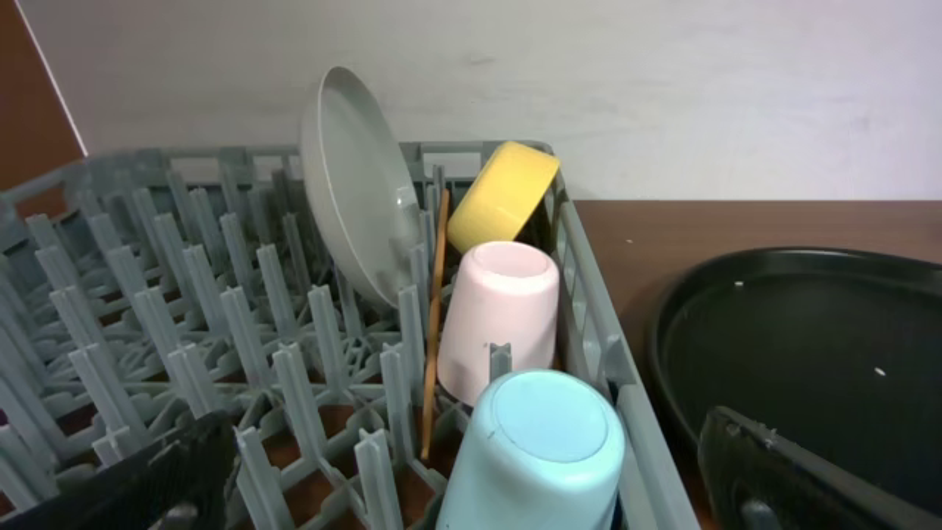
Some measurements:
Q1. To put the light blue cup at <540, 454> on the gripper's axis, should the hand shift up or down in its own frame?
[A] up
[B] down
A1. B

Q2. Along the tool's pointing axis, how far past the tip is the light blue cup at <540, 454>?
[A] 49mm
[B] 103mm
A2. A

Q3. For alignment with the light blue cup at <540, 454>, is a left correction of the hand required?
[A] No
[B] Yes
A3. A

